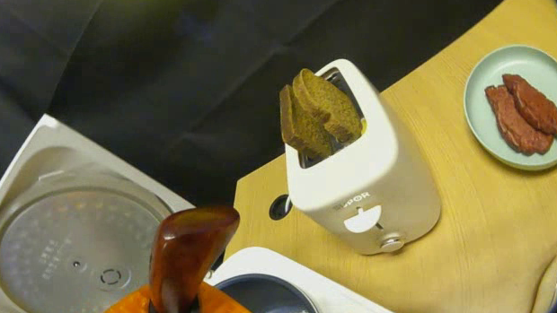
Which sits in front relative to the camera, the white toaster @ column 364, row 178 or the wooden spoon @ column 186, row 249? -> The wooden spoon, by the look of it.
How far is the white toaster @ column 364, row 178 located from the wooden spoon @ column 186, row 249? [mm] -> Looks like 198 mm.
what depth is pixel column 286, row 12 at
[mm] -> I'd estimate 499 mm.
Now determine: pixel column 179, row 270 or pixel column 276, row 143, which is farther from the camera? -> Pixel column 276, row 143 is the more distant one.
